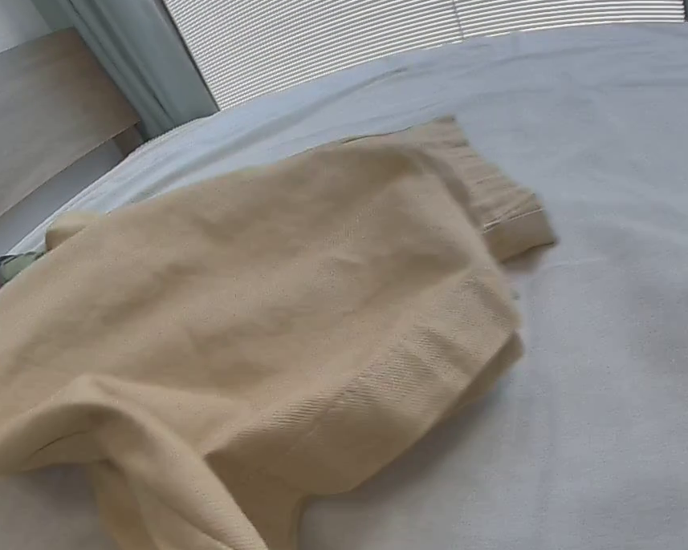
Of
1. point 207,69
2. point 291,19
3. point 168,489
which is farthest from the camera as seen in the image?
point 207,69

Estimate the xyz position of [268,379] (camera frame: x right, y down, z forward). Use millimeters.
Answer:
(-23, 31, 124)

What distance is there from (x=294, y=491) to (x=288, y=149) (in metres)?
0.418

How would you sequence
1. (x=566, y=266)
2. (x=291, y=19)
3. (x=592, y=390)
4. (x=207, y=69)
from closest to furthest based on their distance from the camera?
1. (x=592, y=390)
2. (x=566, y=266)
3. (x=291, y=19)
4. (x=207, y=69)

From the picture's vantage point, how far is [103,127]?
1.175 meters

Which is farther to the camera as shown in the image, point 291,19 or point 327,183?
point 291,19

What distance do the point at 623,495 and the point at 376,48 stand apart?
1238 millimetres

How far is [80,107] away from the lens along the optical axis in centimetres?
111.7

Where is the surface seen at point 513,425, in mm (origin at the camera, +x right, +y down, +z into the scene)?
(52, 43, 117)

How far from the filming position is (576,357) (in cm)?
12.9

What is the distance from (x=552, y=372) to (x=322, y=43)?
1233 mm

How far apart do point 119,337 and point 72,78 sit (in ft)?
4.486

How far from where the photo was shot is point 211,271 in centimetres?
15.3

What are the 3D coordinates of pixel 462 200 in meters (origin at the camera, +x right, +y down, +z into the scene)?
(0.046, -0.030, 0.166)

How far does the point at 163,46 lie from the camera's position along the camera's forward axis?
3.747ft

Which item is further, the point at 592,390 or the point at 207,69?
the point at 207,69

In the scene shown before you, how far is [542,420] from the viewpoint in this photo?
115 mm

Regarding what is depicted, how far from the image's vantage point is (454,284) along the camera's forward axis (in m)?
0.124

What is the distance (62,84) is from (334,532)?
142.4 cm

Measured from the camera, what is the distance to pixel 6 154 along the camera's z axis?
0.893m

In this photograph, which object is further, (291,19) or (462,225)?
(291,19)

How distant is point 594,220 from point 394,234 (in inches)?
4.31

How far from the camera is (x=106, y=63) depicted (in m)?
1.176
